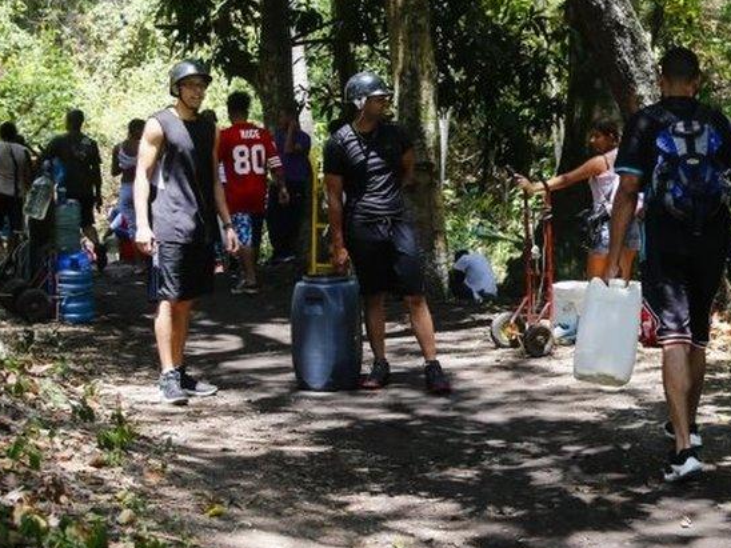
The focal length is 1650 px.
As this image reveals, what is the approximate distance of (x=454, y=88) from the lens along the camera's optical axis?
57.0 feet

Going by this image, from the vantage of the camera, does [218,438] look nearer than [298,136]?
Yes

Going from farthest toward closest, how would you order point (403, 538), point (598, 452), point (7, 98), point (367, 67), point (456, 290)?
1. point (7, 98)
2. point (367, 67)
3. point (456, 290)
4. point (598, 452)
5. point (403, 538)

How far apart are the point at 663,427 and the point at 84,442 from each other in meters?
3.17

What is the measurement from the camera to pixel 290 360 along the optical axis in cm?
1165

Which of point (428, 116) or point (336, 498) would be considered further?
point (428, 116)

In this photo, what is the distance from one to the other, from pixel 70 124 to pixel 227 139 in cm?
197

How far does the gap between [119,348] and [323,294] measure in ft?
9.48

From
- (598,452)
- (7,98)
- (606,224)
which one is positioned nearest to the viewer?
(598,452)

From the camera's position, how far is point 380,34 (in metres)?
18.1

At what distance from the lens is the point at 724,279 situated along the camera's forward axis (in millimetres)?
12703

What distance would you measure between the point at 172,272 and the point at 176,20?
8.85 m

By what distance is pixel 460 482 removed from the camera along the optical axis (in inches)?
315

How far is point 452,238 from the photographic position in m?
21.8

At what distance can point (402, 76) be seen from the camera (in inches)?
595

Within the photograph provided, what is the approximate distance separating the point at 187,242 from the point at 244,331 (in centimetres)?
413

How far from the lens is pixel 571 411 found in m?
9.65

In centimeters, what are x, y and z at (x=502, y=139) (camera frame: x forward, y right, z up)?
(1735, 144, 142)

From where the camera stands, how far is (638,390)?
33.6ft

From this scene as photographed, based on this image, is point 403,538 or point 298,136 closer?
point 403,538

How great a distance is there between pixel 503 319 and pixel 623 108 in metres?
1.91

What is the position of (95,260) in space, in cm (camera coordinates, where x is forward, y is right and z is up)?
(1905, -308, 15)

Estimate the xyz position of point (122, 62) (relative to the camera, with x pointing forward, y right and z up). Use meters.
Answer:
(36.23, -5.29, 4.62)
